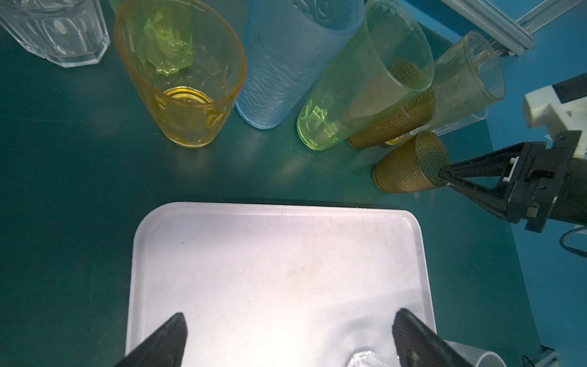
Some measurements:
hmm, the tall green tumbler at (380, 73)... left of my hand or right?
The answer is right.
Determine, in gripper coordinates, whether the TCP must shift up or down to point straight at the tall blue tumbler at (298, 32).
In the gripper's own frame, pointing straight at the tall blue tumbler at (298, 32) requires the gripper to move up.
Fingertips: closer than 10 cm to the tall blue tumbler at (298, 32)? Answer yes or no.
No.
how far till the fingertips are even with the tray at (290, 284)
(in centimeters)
Roughly 10.9 cm ahead of the tips.
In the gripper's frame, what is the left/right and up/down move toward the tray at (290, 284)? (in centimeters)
The alignment correction needed for the tray at (290, 284) in the gripper's own frame is 0.4 cm right and 9.5 cm down.
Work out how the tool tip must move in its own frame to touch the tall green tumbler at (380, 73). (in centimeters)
Move 7.2 cm right, 10.0 cm up and 12.0 cm forward.
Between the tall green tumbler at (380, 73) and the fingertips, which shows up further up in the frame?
The tall green tumbler at (380, 73) is further up in the frame.
